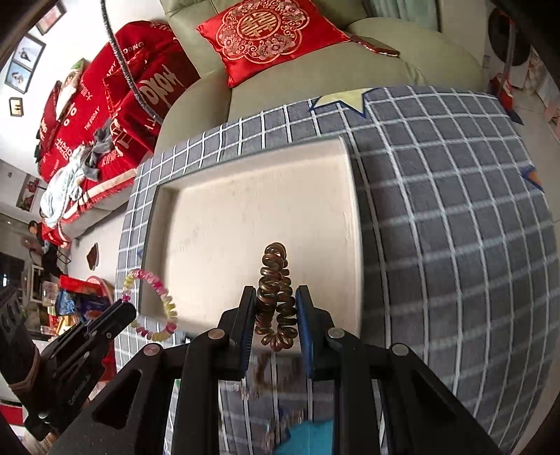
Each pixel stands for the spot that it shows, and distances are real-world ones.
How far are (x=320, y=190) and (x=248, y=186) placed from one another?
94 millimetres

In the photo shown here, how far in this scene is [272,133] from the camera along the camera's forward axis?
28.6cm

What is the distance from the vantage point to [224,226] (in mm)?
268

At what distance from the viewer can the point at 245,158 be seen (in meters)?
0.25

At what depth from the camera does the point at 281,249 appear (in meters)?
0.13

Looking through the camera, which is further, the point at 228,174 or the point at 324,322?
the point at 228,174

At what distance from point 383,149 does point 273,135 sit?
153mm

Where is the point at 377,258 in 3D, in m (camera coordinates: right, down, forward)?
(0.100, 0.019, 0.191)

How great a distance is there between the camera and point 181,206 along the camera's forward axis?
12.47 inches

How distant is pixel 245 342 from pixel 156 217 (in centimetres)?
30.1

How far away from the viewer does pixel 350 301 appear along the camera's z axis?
19.0 cm

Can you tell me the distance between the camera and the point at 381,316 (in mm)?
176

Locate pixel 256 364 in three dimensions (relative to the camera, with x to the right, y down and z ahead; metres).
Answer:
(-0.019, 0.140, 0.210)

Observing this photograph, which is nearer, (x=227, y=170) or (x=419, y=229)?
(x=419, y=229)

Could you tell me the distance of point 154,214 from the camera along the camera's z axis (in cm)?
30.5

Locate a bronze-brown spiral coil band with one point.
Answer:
(275, 290)

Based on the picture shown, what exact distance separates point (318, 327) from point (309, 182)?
18.8 centimetres
